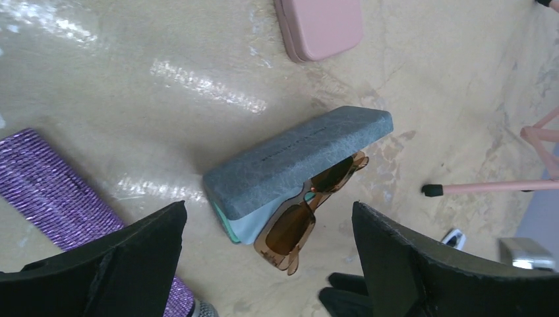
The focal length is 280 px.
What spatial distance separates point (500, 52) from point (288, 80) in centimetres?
39.9

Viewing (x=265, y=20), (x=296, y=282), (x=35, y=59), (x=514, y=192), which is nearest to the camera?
(x=35, y=59)

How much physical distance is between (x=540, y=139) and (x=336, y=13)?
44.0cm

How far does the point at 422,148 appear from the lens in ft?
1.343

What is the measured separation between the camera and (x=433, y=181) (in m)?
0.447

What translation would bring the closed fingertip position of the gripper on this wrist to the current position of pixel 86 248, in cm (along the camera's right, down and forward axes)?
(-5.3, 0.3, -6.2)

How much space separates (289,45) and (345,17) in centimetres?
5.7

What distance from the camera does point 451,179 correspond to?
47.3 centimetres

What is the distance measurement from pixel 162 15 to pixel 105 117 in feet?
0.283

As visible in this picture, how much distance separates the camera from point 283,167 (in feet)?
0.660

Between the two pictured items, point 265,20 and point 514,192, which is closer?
point 265,20

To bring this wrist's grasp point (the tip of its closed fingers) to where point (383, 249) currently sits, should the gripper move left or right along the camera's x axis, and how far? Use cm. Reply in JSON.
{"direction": "right", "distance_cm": 4.4}

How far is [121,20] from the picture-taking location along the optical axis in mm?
197

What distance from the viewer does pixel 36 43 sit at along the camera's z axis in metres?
0.178

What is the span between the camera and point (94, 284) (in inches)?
2.92

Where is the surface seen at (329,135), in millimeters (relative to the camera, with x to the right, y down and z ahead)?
(36, -20, 227)

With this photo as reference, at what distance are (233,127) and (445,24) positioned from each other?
0.319m

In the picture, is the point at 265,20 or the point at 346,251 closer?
the point at 265,20

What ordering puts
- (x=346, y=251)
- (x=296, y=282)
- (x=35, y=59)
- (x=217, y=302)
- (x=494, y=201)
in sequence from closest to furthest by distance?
1. (x=35, y=59)
2. (x=217, y=302)
3. (x=296, y=282)
4. (x=346, y=251)
5. (x=494, y=201)

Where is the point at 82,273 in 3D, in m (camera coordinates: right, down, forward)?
(-0.050, 0.028, 0.070)

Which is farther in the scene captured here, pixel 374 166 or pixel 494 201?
pixel 494 201

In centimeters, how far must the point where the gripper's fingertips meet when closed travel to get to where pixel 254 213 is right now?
12.3

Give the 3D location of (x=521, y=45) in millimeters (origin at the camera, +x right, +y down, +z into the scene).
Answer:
(404, -197, 477)

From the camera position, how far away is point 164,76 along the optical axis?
0.219 m

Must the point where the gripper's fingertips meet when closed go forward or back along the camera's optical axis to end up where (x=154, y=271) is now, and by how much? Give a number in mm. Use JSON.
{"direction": "back", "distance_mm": 39}

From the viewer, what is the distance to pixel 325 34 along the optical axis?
0.248 meters

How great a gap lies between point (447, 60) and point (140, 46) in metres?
0.382
